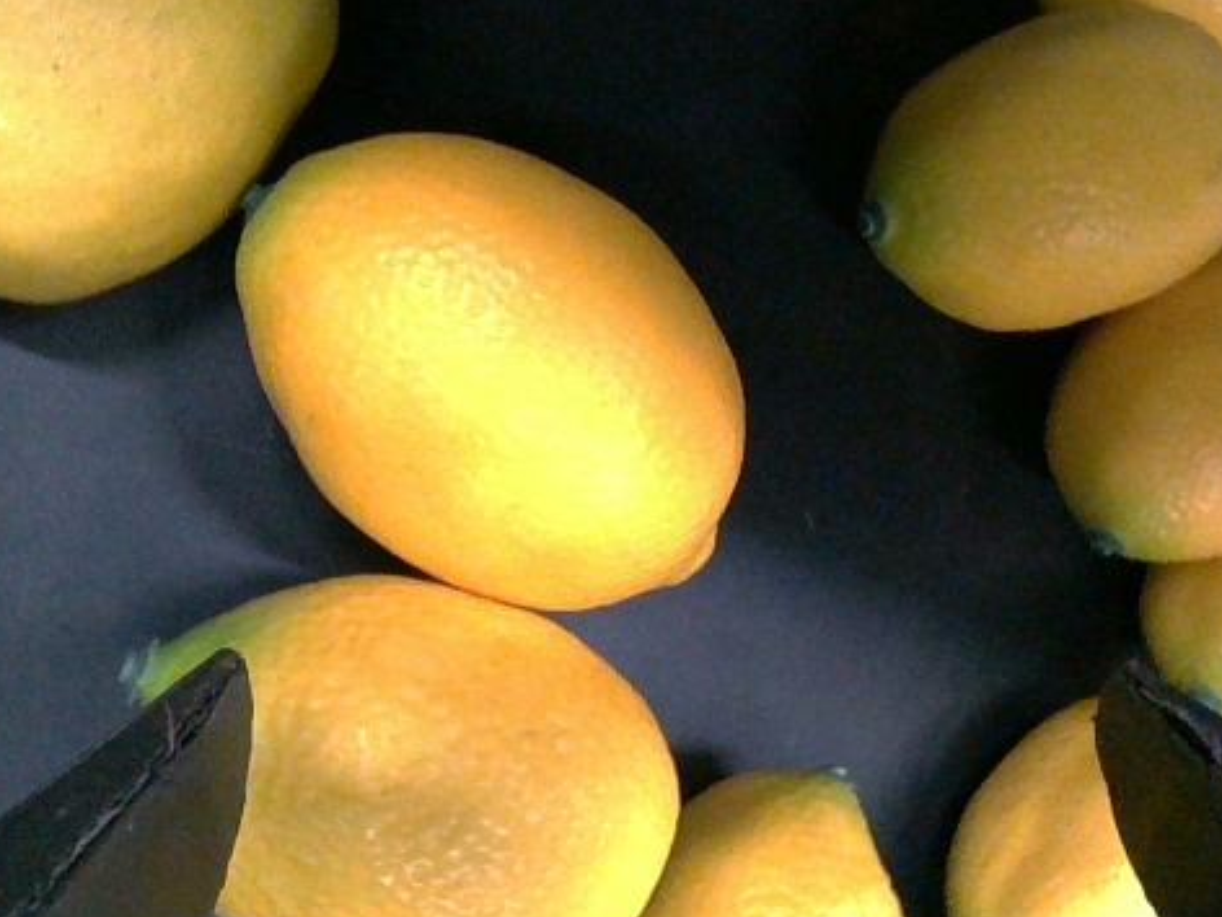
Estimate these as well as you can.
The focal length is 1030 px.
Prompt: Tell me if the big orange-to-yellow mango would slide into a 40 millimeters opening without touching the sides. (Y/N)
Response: N

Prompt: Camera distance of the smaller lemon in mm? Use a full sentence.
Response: Measured from the camera, the smaller lemon is 189 millimeters away.

